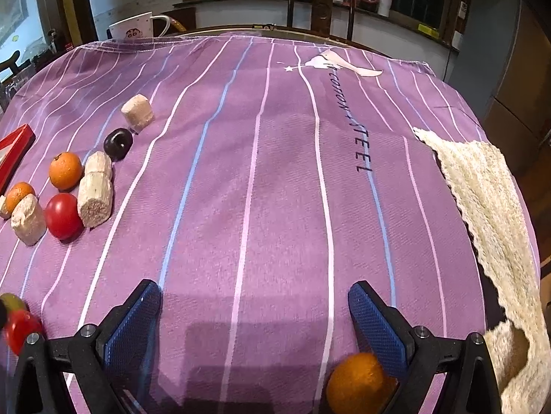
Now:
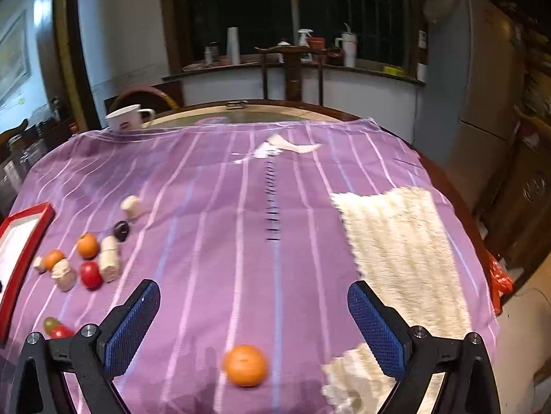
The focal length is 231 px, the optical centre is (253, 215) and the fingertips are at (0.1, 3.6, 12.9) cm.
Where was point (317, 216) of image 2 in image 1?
[410, 149]
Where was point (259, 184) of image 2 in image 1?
[328, 95]
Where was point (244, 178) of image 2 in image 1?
[305, 85]
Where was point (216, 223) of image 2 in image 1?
[281, 133]
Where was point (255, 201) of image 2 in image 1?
[329, 112]
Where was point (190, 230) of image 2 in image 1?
[233, 142]
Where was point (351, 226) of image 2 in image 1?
[448, 170]
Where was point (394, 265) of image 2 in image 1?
[498, 231]
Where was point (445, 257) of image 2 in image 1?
[523, 232]
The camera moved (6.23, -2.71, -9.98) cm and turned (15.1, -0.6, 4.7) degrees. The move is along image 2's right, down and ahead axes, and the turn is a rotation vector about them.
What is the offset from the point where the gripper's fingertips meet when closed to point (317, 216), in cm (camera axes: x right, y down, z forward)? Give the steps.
Match in image 1: (410, 149)
Lens distortion: too large to triangulate
Estimated depth ≈ 27.5 cm
Right of the camera ≈ 7.8 cm
Down from the camera ≈ 0.1 cm
Offset = (right, down, depth) - fingertips = (7.8, 0.1, 27.5) - (0.1, 3.6, 12.9) = (7.7, -3.5, 14.6) cm
Between the fingers? no
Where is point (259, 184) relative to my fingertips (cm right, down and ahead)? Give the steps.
Match in image 1: (328, 95)
Lens distortion: too large to triangulate
Estimated depth ≈ 32.8 cm
Right of the camera = (x - centre x) * depth / focal length = (259 - 253) * 32.8 / 231 = 0.9 cm
Down from the camera = (y - centre y) * depth / focal length = (184 - 215) * 32.8 / 231 = -4.4 cm
Offset = (right, down, depth) - fingertips = (0.9, -4.4, 32.8) - (0.1, 3.6, 12.9) = (0.8, -8.0, 19.9) cm
Between the fingers? no
